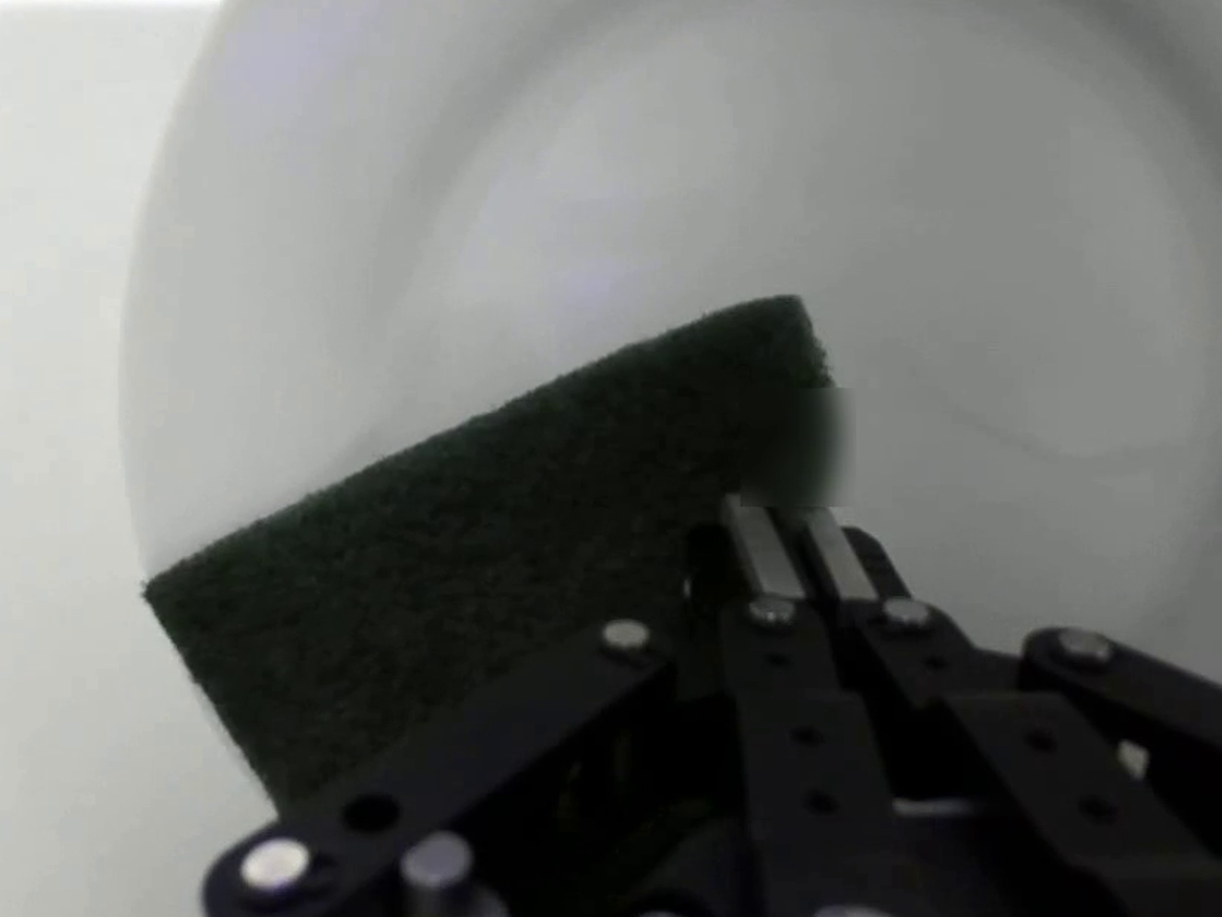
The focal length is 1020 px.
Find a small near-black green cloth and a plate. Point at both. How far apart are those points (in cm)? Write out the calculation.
Small near-black green cloth: at (495, 537), depth: about 17.0 cm
Plate: at (1103, 165), depth: about 18.2 cm
Difference across the image: about 12.6 cm
Depth difference = 18.2 - 17.0 = 1.2 cm
Distance = sqrt(difference across the image^2 + depth difference^2) = sqrt(12.6^2 + 1.2^2) = 12.7 cm
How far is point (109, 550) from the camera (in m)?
0.191
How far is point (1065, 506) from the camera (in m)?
0.196
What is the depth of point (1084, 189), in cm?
18.3
